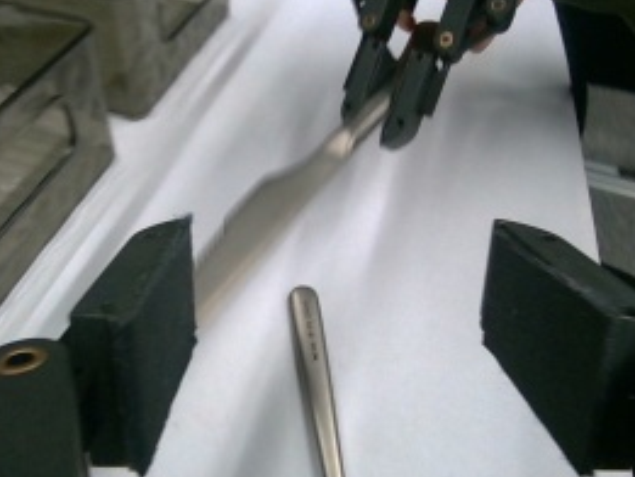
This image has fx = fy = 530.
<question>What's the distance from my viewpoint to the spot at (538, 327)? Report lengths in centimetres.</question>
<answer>About 8.2 centimetres.</answer>
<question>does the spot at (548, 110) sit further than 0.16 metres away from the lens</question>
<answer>Yes.</answer>
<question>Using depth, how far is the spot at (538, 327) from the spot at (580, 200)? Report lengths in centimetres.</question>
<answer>About 25.2 centimetres.</answer>
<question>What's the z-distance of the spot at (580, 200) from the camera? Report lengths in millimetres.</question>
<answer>About 304 millimetres.</answer>
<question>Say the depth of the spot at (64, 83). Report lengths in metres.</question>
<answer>About 0.216 metres.</answer>
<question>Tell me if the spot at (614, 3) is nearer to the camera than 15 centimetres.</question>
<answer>No.</answer>
